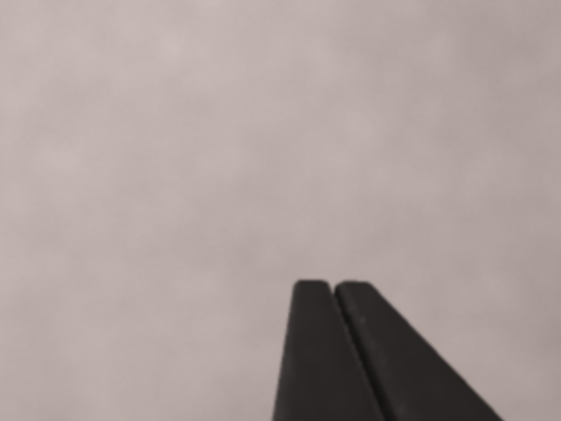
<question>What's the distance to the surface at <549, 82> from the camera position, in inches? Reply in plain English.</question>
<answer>8.4 in.</answer>
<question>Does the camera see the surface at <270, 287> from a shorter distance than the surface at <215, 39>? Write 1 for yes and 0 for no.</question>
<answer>0</answer>
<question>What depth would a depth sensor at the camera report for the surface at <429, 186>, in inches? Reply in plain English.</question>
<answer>It's 8.7 in away.</answer>
